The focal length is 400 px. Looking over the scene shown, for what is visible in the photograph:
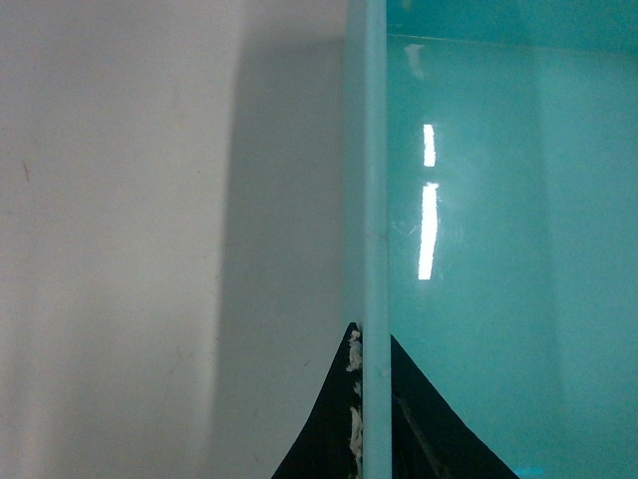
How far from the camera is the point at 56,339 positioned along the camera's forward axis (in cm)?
14.2

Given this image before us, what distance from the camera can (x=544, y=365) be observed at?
0.524 feet

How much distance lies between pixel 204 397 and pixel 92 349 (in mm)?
43

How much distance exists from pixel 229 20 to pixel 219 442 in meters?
0.18

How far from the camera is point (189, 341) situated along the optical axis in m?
0.15

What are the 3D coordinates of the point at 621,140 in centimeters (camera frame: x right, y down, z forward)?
(13.5, -4.9, 18.4)

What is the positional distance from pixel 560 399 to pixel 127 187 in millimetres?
191

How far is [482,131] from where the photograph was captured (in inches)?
6.98

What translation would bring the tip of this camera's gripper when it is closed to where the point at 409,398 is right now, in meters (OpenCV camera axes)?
(0.006, 0.004, -0.028)

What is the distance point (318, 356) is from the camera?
5.99 inches

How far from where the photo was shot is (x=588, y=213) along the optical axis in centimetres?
17.6

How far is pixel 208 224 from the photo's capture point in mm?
156

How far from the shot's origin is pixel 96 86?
0.17 m

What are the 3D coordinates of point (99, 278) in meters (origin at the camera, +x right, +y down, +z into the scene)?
(-0.088, 0.012, 0.157)

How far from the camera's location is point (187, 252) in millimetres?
152

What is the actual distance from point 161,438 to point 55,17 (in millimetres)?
175

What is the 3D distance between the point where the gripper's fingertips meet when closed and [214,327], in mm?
70

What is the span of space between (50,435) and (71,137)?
4.38 inches

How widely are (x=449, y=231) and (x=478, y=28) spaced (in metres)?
0.09

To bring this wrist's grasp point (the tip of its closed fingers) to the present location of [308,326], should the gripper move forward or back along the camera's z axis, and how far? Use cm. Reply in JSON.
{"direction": "forward", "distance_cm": 5.4}

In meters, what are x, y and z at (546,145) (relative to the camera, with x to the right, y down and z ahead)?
(0.098, -0.046, 0.180)

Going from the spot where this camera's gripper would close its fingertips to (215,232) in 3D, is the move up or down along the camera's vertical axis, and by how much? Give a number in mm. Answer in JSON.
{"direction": "up", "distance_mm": 29}
